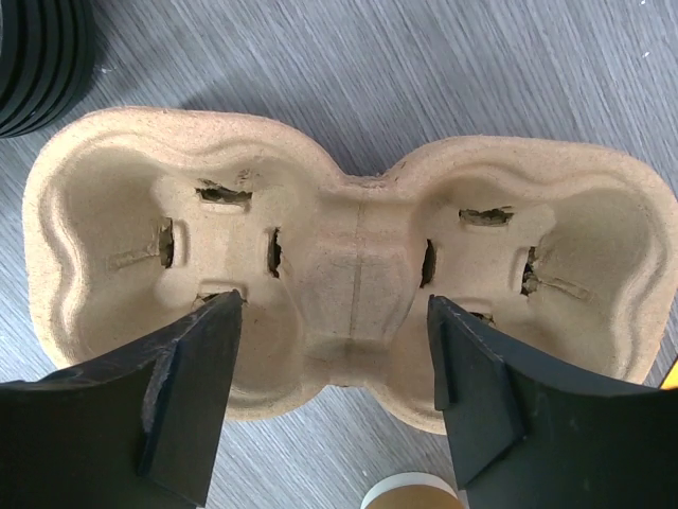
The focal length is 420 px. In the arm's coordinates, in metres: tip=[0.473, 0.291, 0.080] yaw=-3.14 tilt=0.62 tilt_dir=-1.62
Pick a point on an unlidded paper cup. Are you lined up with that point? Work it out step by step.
Unlidded paper cup: pixel (413, 490)
Going straight down, the gripper lands at: (332, 304)
Gap right in the image ≈ 0.048 m
Gap up in the image ≈ -0.133 m
Image right, in the arm's axes = (cos(yaw), sin(yaw)) = (cos(-3.14), sin(-3.14)) = (-1.000, -0.002)
Image up, in the arm's axes = (-sin(yaw), cos(yaw)) = (0.002, -1.000)
Move = gap right · image right + gap up · image up = 0.048 · (-1.000, -0.002) + (-0.133) · (0.002, -1.000) = (-0.048, 0.133) m
Goal = tip + move = (0.473, 0.291) + (-0.048, 0.133) = (0.425, 0.424) m
Length of the move = √((-0.048)² + 0.133²) = 0.141 m
Lined up (within 0.02 m)? 0.141 ≥ 0.02, so no
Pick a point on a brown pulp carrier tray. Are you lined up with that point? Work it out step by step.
Brown pulp carrier tray: pixel (159, 211)
Going straight down, the gripper lands at: (332, 304)
Gap right in the image ≈ -0.068 m
Gap up in the image ≈ 0.030 m
Image right, in the arm's axes = (cos(yaw), sin(yaw)) = (cos(-3.14), sin(-3.14)) = (-1.000, -0.002)
Image up, in the arm's axes = (-sin(yaw), cos(yaw)) = (0.002, -1.000)
Move = gap right · image right + gap up · image up = -0.068 · (-1.000, -0.002) + 0.030 · (0.002, -1.000) = (0.068, -0.030) m
Goal = tip + move = (0.473, 0.291) + (0.068, -0.030) = (0.541, 0.261) m
Length of the move = √(0.068² + (-0.030)²) = 0.074 m
Lined up (within 0.02 m)? 0.074 ≥ 0.02, so no
